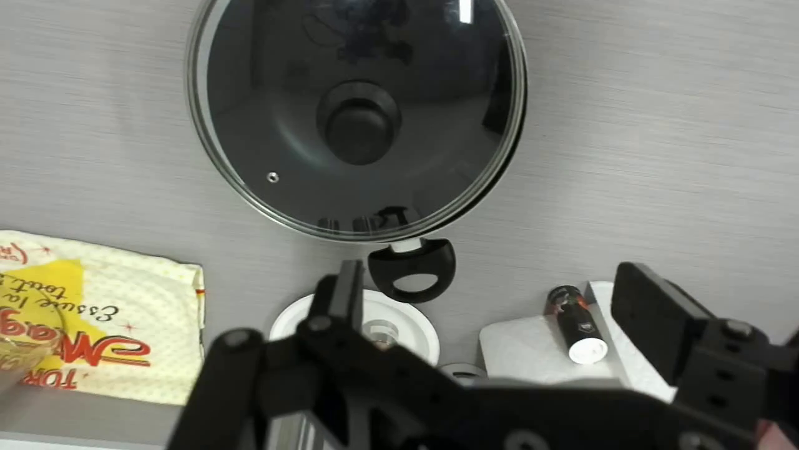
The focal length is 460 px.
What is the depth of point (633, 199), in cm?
51.2
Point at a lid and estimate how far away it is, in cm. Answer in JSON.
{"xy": [280, 124], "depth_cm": 43.6}
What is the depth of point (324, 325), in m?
0.113
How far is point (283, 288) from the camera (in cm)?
60.2
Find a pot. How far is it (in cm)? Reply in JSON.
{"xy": [442, 266], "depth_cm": 41.1}
